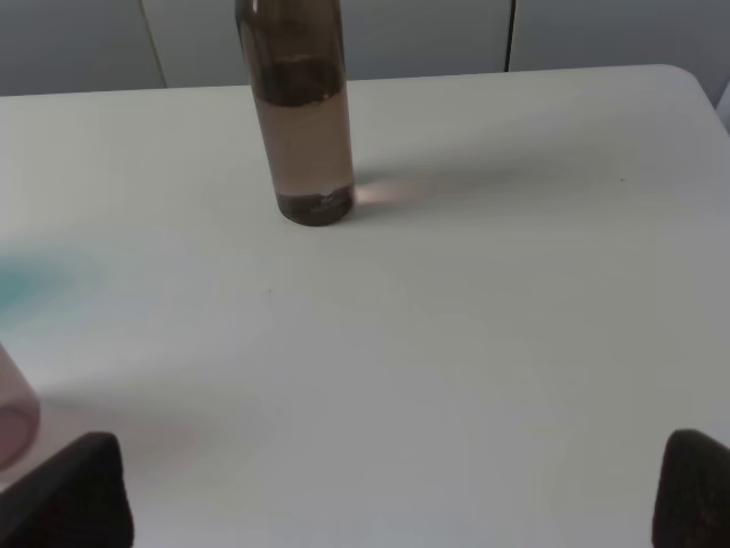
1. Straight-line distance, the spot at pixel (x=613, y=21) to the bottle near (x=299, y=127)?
Roughly 46.1 cm.
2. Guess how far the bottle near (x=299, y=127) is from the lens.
Maybe 47.8 cm.
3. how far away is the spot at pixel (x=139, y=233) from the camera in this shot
Looks like 54.4 cm.
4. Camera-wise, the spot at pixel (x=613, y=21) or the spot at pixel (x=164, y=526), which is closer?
It looks like the spot at pixel (x=164, y=526) is nearer.
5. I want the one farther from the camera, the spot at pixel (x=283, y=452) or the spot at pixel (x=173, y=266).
The spot at pixel (x=173, y=266) is the farther one.
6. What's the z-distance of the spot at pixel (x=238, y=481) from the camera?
About 39.7 cm.
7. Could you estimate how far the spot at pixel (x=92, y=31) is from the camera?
It's about 78.9 cm away.
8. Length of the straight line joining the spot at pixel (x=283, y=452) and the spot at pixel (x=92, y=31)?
Around 59.7 cm, point to point.
